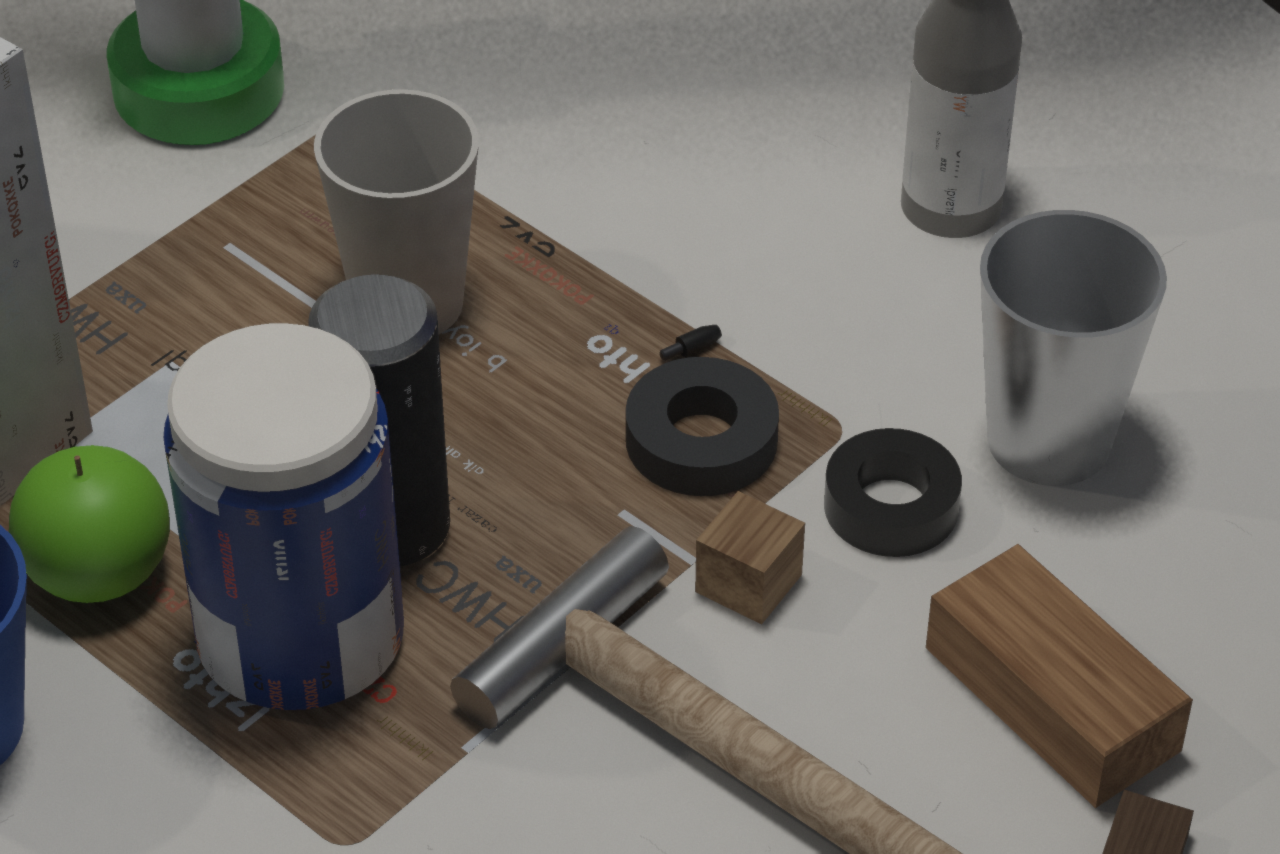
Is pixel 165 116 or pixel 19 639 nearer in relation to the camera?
pixel 19 639

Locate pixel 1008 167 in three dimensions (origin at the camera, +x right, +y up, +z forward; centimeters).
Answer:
(18.3, 12.9, 152.0)

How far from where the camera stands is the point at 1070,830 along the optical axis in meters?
1.239

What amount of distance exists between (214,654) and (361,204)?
0.221 meters

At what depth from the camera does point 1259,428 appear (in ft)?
4.579

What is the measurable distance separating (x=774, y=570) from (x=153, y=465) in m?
0.291

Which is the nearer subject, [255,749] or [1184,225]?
[255,749]

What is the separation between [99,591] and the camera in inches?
50.92

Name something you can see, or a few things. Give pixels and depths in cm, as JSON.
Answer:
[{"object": "block", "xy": [1058, 674], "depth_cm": 124.9}]

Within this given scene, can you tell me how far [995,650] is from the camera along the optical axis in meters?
1.257

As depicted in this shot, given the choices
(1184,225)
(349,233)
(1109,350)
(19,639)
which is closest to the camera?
(19,639)

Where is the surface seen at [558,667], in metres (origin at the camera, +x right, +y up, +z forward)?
(-0.034, -0.101, 1.282)

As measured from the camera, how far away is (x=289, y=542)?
1198 mm

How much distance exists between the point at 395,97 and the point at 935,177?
262 millimetres

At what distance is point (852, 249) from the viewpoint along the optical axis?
1.478 meters

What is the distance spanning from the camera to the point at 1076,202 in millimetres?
1502

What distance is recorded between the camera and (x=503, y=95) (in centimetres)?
155.7

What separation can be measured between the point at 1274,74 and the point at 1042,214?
0.289 metres
